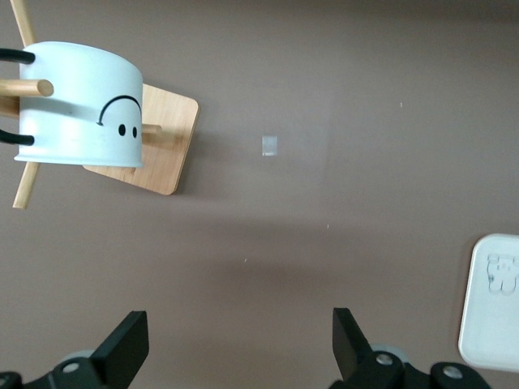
Find the cup and give the pixel. Answer in JSON.
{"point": [82, 105]}

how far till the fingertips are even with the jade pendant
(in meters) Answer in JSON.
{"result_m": null}

